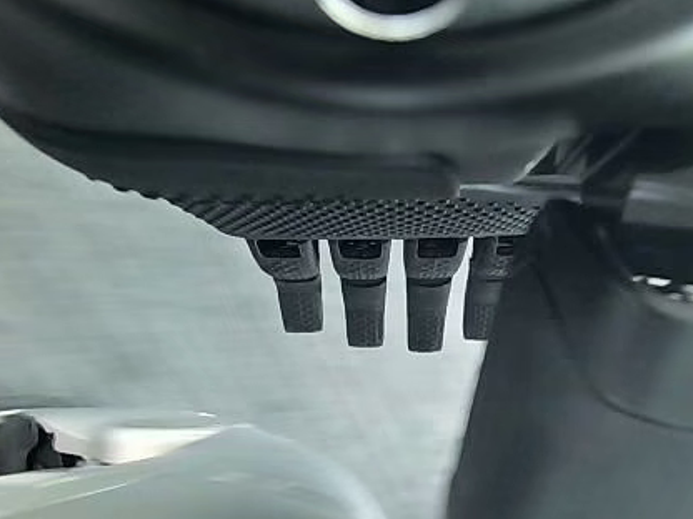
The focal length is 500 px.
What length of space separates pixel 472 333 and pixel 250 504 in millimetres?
82

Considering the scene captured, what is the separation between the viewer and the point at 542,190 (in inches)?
2.51

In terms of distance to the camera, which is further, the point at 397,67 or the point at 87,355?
the point at 87,355

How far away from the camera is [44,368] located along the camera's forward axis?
592mm

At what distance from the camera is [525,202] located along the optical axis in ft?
0.23

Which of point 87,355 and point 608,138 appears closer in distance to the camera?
point 608,138

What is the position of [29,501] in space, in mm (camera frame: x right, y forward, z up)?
(-87, 143, -67)

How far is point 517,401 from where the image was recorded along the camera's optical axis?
65mm

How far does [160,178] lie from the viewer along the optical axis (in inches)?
2.84

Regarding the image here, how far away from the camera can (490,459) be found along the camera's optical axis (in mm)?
69

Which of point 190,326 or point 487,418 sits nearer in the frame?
point 487,418

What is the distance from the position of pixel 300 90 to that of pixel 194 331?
2.122ft

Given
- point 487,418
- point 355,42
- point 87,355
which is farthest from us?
point 87,355

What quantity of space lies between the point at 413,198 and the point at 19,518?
137 millimetres

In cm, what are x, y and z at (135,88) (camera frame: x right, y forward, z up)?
(-2.1, 5.8, 1.7)

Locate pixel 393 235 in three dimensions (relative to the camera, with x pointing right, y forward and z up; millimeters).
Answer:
(9, 97, 4)

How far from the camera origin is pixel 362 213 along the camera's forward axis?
0.09 metres

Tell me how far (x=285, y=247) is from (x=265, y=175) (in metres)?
0.05

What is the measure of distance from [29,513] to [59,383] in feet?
1.71

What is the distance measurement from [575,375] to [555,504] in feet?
0.06

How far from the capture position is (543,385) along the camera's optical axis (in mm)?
62

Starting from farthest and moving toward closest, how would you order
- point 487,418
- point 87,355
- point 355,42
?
point 87,355, point 487,418, point 355,42

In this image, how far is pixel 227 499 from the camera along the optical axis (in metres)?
0.14
